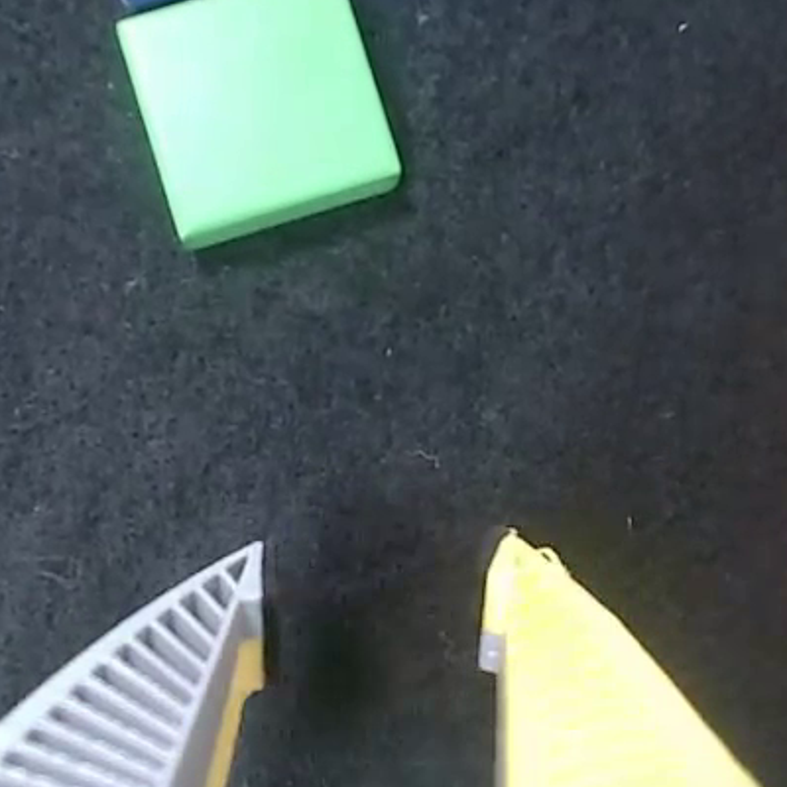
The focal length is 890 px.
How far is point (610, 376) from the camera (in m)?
0.154
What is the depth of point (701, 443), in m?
0.153
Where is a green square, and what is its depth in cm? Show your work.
Pixel: (250, 73)
Endpoints: (150, 137), (368, 70)
Size in pixels = sqrt((368 - 150)^2 + (137 - 70)^2) = 228 px
Actual size: about 3.8 cm
Depth = focal length * actual size / size in pixels = 890 * 3.8 / 228 = 14.8 cm
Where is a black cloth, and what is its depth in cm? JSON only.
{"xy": [0, 412], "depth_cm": 15.8}
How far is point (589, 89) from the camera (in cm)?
15.8
